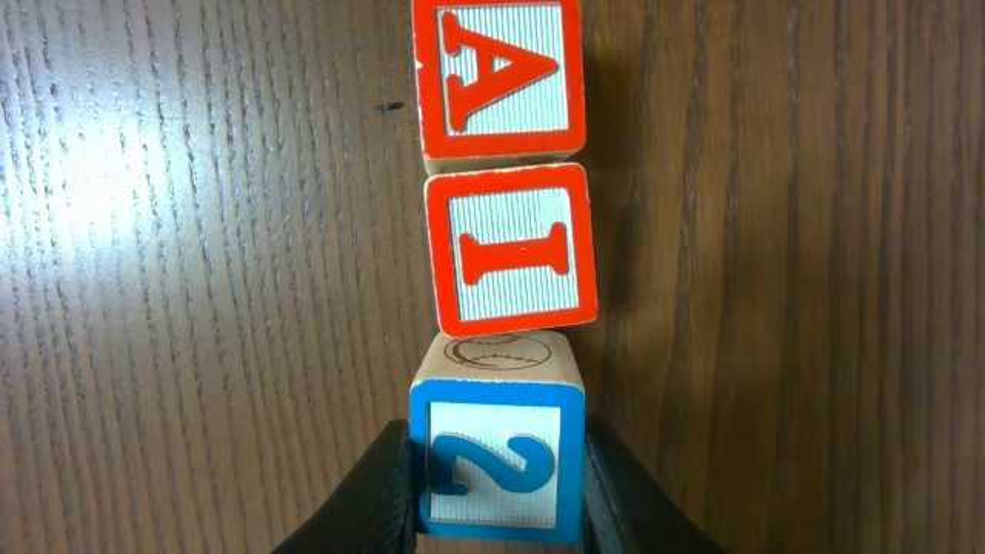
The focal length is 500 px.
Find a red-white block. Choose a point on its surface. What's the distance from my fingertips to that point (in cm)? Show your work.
Where the fingertips would meet: pixel (486, 458), depth: about 9.5 cm
Red-white block: pixel (508, 214), depth: about 8.5 cm
Ahead = object depth - fingertip depth = 8.5 - 9.5 = -1.0 cm
Right of the fingertips: about 0.4 cm
Down from the fingertips: about -4.5 cm
Straight-line distance = sqrt(ahead^2 + right^2 + down^2) = sqrt((-1.0)^2 + 0.4^2 + (-4.5)^2) = 4.6 cm
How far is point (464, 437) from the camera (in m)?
0.083
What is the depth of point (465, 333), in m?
0.086
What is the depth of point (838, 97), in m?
0.121
